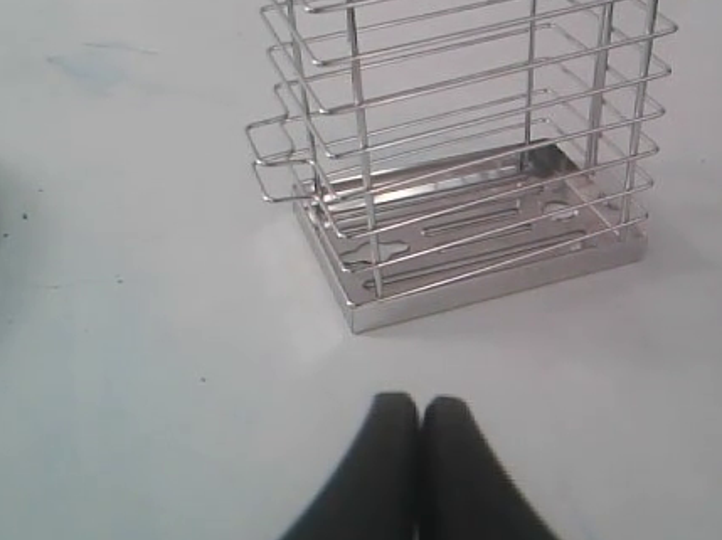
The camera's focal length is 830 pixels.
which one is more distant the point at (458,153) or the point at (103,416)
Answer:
The point at (458,153)
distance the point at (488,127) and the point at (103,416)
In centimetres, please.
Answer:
Approximately 29.3 cm
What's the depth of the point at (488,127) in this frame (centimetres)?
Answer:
Approximately 51.3 cm
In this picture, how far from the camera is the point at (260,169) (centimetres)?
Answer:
Approximately 47.6 cm
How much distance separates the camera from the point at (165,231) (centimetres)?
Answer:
Approximately 43.1 cm
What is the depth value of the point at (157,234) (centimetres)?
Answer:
Approximately 42.8 cm
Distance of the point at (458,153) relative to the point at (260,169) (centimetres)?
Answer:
Approximately 11.6 cm
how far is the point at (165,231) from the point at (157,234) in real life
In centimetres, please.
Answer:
Approximately 0.5 cm
